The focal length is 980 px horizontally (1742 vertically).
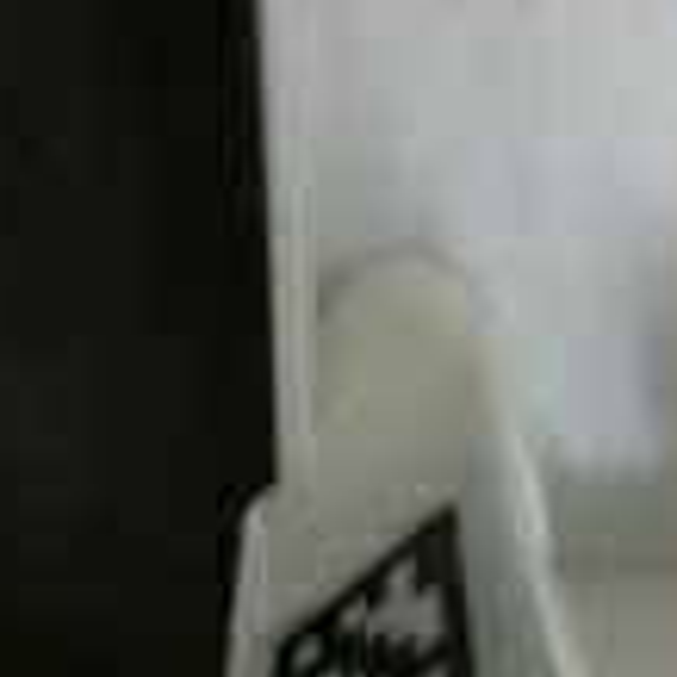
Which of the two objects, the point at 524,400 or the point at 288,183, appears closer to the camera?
the point at 288,183

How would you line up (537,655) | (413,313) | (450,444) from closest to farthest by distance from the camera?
(537,655) < (450,444) < (413,313)

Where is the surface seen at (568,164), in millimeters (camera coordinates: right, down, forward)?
(32, -14, 137)

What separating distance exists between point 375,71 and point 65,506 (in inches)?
2.33

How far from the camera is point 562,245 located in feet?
0.456

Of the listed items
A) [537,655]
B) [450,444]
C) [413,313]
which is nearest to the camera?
[537,655]

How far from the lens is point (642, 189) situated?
13.7cm

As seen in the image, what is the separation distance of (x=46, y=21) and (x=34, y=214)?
0.61 inches

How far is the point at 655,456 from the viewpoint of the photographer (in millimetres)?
145

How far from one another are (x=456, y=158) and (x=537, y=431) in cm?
2.7

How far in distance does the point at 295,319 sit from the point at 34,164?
4.6cm

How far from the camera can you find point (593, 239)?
0.139 meters

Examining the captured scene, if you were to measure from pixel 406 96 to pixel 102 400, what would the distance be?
0.167 ft

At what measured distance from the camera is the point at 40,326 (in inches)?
5.64

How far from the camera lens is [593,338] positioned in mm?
142

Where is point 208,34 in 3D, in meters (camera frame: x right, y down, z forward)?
(-0.018, -0.023, 0.135)

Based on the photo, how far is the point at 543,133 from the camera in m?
0.136

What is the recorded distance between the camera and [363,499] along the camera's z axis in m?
0.104

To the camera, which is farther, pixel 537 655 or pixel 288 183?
pixel 288 183

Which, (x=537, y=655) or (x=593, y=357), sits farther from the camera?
(x=593, y=357)

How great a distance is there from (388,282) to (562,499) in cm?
3.4

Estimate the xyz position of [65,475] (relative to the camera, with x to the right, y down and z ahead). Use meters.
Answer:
(-0.041, 0.012, 0.147)

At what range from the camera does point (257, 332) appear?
14.3 centimetres
